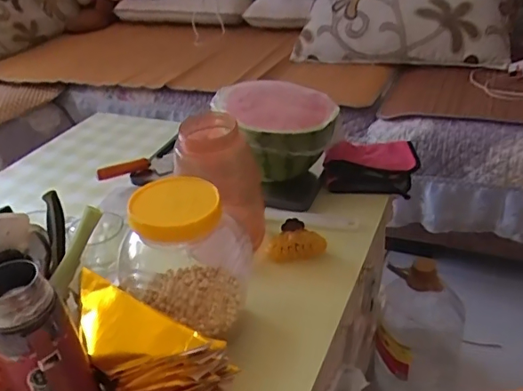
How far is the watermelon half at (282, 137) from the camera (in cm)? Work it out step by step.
Edge pixels: (211, 107), (339, 108)
True span ≈ 21.8 cm
Span in the image = √((339 − 211)² + (108 − 107)²) = 128 px
Focal length ≈ 500 px
Distance from the camera = focal length × true span ÷ span in the image = 500 × 21.8 ÷ 128 = 85.2 cm
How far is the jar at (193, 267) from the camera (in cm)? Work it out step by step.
Edge pixels: (194, 176), (194, 330)
True span ≈ 17.7 cm
Span in the image = 330 − 176 = 154 px
Distance from the camera = focal length × true span ÷ span in the image = 500 × 17.7 ÷ 154 = 57.5 cm
